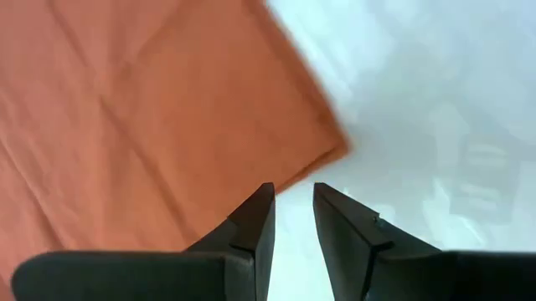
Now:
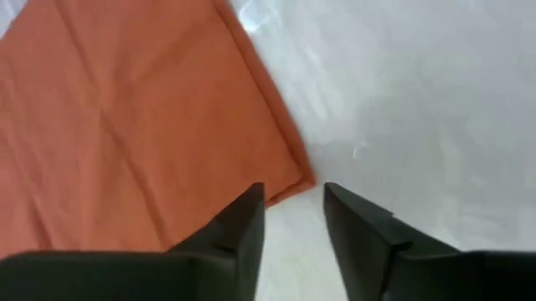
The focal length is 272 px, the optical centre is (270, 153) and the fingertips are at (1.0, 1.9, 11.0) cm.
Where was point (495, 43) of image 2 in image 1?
out of view
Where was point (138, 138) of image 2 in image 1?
[145, 122]
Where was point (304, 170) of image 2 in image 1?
[335, 137]
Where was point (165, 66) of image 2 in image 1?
[168, 37]
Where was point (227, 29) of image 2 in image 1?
out of view
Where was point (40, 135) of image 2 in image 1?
[35, 131]
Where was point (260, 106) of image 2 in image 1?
[281, 72]
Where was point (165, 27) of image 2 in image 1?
out of view
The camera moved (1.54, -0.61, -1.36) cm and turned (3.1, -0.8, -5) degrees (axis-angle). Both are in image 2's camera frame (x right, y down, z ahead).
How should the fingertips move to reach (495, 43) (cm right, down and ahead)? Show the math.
Same point in image 1: out of view, so can't triangulate
Estimated depth ≈ 10.8 cm
Right of the camera ≈ 9.1 cm
Down from the camera ≈ -4.4 cm
From the fingertips = (right, down, depth) − fingertips = (9.1, -4.4, 10.8) − (1.0, 1.9, 11.0) = (8.1, -6.3, -0.2) cm
Between the fingers? no
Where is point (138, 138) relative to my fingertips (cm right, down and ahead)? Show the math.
Same point in image 1: (145, 122)
Lens distortion: small
With the camera's turn undone = (145, 122) rotated by (-3.1, 0.8, 5) degrees = (153, 126)
Parallax in x = 153 − 138 = 15 px
Pixels from centre = 153 − 270 = -117 px
Depth = (focal length × move right − pixels from centre × move ahead) ÷ parallax = (272 × 1.54 − (-117) × (-1.36)) ÷ 15 = (418.88 − 159.12) ÷ 15 = 259.76 ÷ 15 = 17.3 cm
Right of the camera = (x − centre x) × depth ÷ focal length = (138 − 270) × 17.3 ÷ 272 = -8.4 cm
Down from the camera = (y − centre y) × depth ÷ focal length = (138 − 153) × 17.3 ÷ 272 = -1.0 cm
From the fingertips = (right, down, depth) − fingertips = (-8.4, -1.0, 17.3) − (1.0, 1.9, 11.0) = (-9.4, -2.9, 6.3) cm
Between the fingers? no
